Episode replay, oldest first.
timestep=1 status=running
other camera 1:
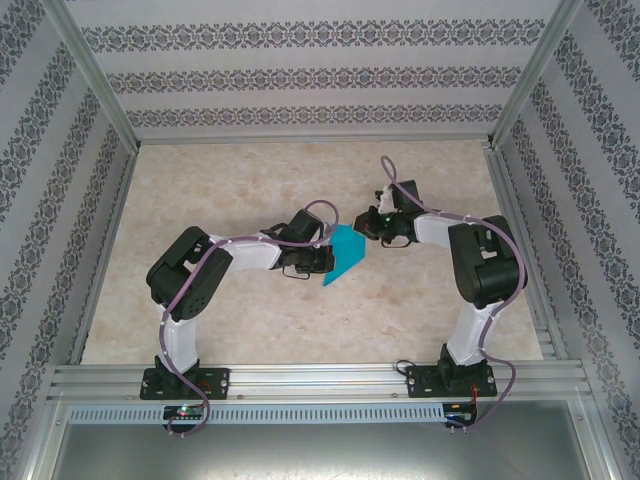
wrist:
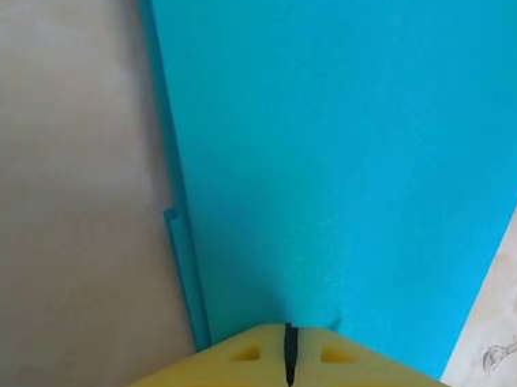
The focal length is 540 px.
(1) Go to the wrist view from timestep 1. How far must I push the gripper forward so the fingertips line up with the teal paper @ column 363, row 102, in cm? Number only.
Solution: 2.2
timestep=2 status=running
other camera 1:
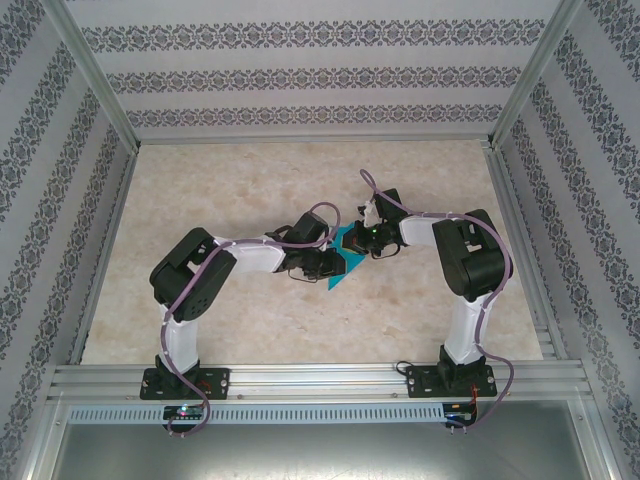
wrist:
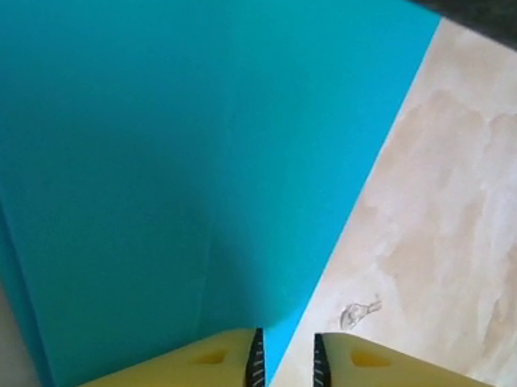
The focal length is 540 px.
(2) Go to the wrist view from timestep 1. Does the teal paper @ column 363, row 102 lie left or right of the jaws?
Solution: right
